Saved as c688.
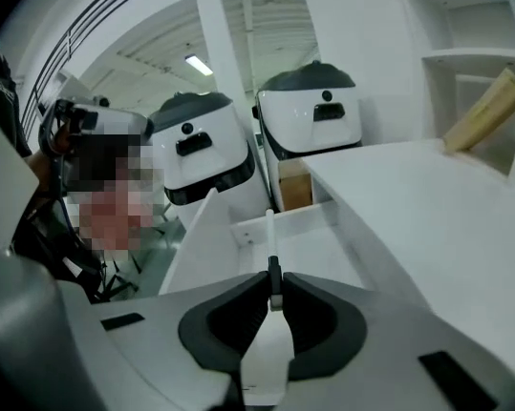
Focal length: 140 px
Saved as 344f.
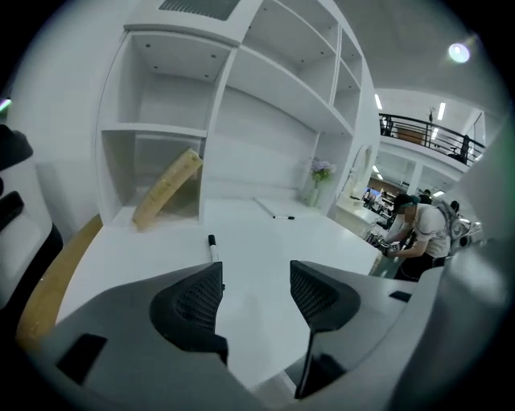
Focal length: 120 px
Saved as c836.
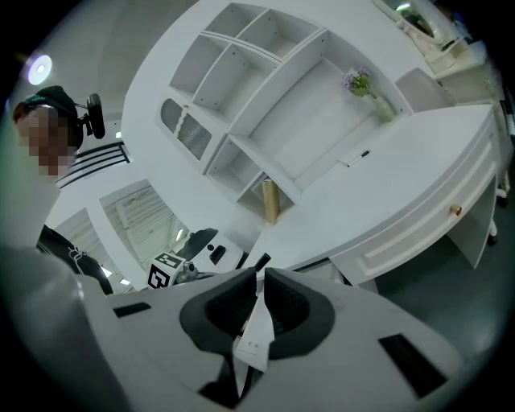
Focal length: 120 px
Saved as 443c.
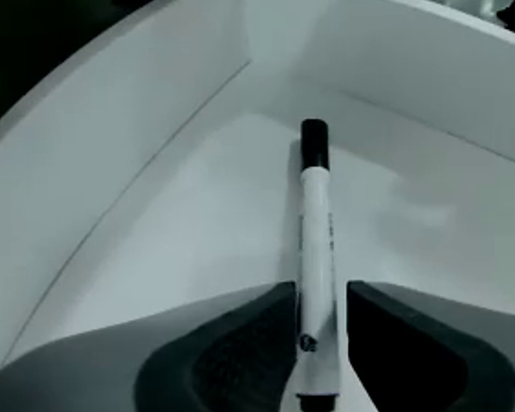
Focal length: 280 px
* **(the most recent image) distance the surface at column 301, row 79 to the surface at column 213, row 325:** 7in
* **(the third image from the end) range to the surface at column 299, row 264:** 3in
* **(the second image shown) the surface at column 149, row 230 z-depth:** 10in
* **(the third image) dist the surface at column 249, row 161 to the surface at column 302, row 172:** 15in
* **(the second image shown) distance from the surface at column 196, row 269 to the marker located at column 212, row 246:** 9in
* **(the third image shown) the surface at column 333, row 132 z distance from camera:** 23in
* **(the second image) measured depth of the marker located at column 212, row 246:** 11in
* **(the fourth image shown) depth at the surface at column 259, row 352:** 3in
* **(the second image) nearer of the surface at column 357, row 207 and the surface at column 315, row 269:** the surface at column 315, row 269
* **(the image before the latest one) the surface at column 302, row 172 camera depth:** 30in
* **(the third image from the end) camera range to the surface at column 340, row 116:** 17in
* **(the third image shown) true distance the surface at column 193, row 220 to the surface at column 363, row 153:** 68in
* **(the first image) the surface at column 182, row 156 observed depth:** 26in
